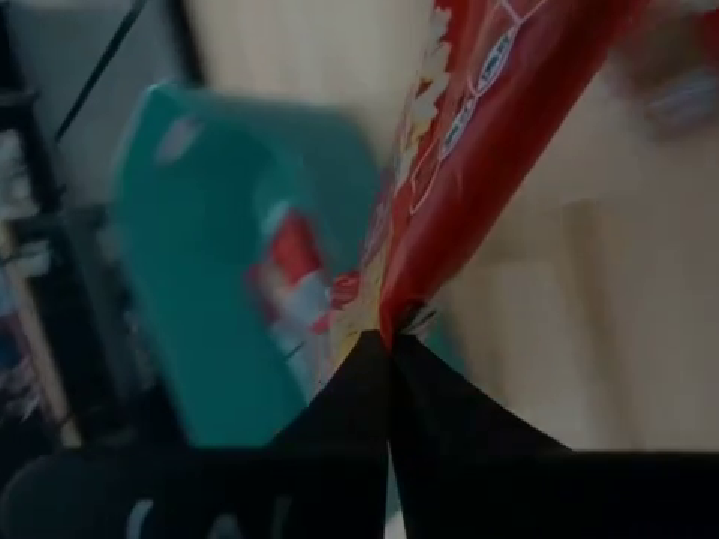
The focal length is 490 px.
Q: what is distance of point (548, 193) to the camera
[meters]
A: 0.242
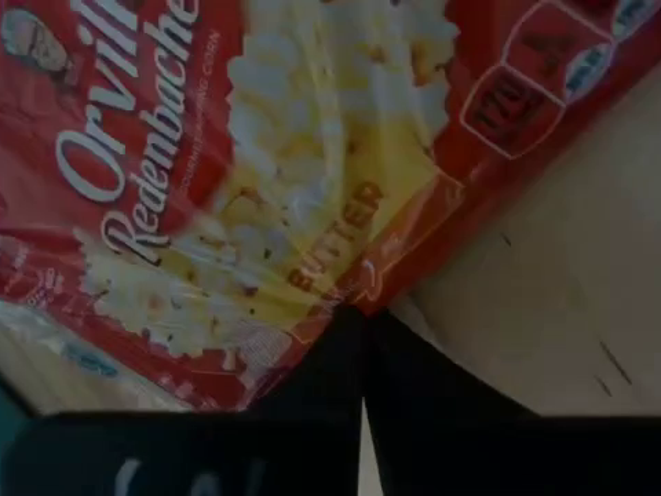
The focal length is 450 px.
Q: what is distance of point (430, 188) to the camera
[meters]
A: 0.087
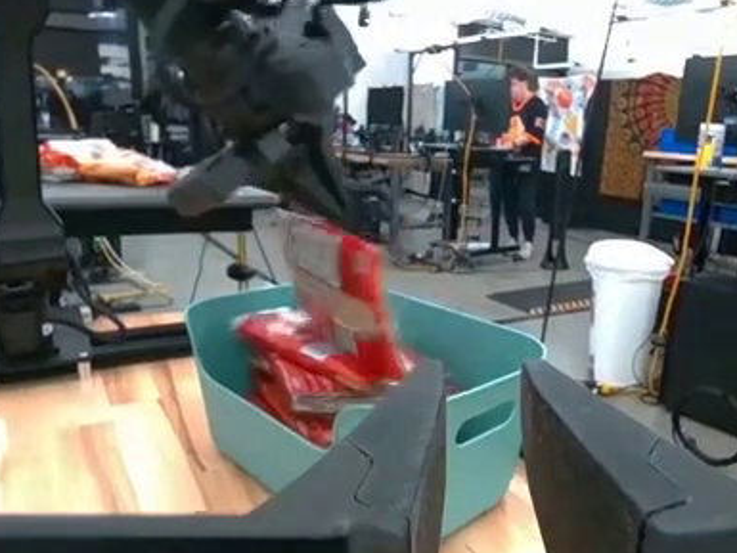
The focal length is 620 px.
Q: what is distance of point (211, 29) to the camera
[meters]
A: 0.405
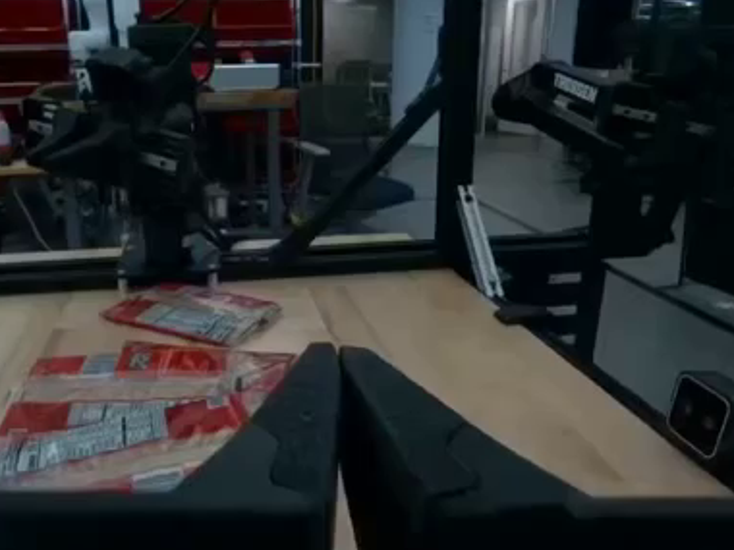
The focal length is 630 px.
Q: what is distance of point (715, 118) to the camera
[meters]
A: 0.745
